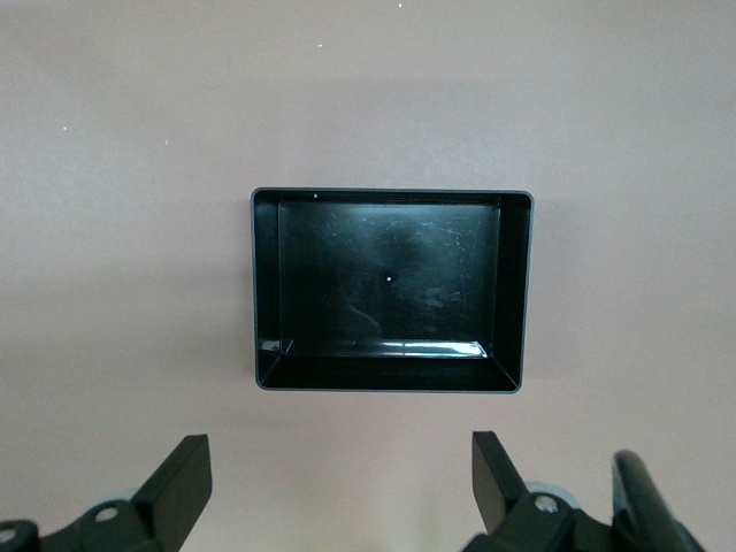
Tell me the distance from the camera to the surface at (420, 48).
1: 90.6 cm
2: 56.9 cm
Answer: 2
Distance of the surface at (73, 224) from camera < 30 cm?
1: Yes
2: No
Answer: 2
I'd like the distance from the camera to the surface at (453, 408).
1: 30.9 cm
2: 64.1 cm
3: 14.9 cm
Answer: 2
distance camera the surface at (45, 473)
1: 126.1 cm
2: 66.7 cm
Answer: 2
